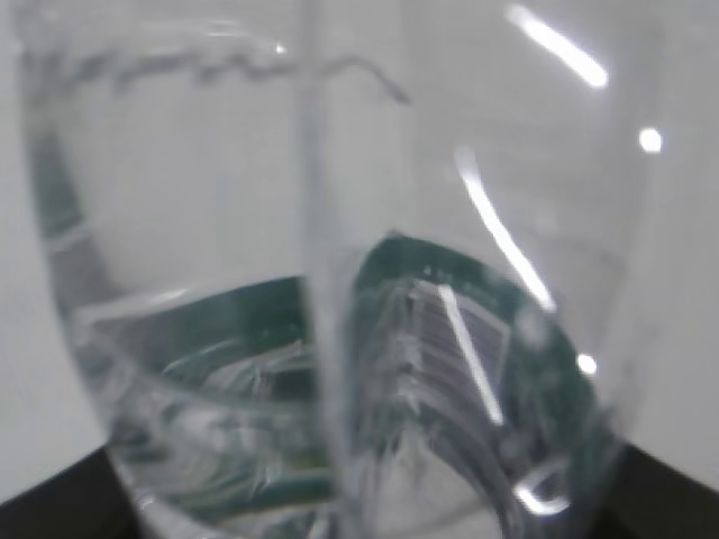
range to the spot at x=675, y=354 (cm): 31.1
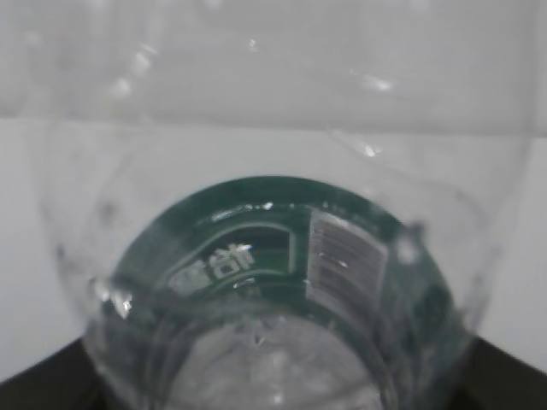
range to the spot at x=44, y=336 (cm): 17.3
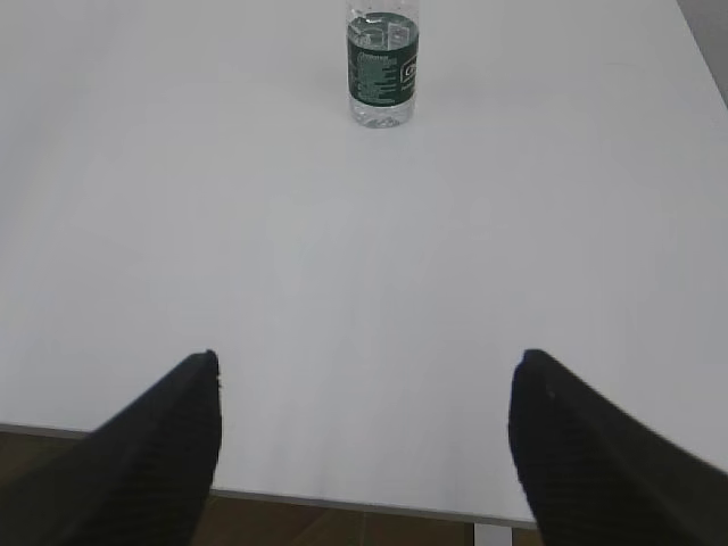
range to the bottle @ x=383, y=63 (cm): 45.1
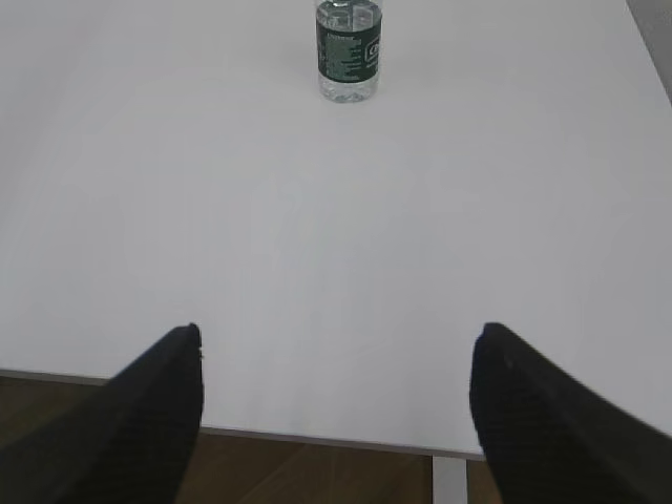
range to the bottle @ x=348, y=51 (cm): 46.2
